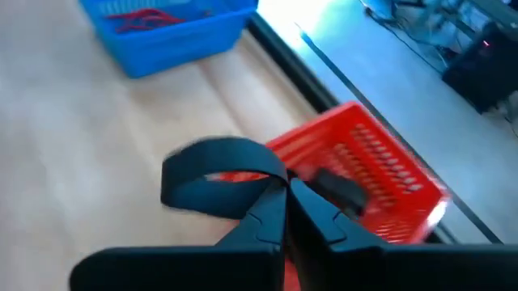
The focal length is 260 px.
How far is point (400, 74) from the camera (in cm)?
211.9
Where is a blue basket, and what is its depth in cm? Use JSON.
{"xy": [148, 51], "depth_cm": 23.4}
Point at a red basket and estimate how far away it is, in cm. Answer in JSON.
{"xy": [342, 142], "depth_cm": 25.7}
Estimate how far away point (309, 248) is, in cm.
7.1
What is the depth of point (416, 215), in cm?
20.8
